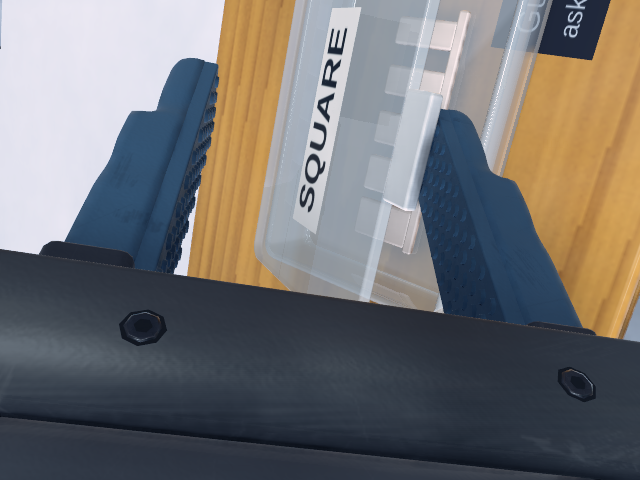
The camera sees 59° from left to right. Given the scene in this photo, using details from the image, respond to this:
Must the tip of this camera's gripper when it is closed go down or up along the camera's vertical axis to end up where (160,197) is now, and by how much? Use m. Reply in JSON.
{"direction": "down", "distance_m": 0.025}

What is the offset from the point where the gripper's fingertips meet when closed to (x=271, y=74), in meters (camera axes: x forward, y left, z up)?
(0.106, 0.022, 0.043)

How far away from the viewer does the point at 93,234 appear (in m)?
0.086

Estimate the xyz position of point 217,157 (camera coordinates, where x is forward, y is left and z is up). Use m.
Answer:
(0.280, 0.051, 0.041)

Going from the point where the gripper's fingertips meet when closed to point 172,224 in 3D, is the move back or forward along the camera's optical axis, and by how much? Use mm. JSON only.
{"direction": "back", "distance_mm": 54}

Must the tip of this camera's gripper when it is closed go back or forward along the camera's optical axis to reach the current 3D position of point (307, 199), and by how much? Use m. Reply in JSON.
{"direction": "forward", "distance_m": 0.039}

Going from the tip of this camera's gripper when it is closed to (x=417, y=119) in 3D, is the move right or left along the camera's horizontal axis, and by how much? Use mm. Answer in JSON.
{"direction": "right", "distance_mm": 24}

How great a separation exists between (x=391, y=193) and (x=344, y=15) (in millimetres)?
62

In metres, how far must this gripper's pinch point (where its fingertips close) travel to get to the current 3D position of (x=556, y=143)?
0.089

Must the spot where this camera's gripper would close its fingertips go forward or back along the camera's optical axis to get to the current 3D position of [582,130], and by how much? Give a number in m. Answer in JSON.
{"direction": "forward", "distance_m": 0.035}

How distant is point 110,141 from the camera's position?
32.7 cm

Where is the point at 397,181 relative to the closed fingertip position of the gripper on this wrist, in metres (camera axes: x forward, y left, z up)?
(-0.003, -0.020, -0.017)

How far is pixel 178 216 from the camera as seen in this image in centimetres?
9.8

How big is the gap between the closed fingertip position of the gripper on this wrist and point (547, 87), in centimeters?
8.8

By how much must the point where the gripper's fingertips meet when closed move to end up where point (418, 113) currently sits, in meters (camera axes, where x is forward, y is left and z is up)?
(-0.009, -0.024, -0.001)

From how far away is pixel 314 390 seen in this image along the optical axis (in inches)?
2.30

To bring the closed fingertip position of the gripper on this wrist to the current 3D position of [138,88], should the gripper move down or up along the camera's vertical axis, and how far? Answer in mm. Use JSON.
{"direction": "up", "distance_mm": 51}

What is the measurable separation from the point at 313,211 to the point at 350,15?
61 mm

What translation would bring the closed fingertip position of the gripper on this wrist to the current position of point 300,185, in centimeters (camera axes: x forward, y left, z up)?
(4.4, 0.7, -1.3)

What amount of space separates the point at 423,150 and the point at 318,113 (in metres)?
0.055
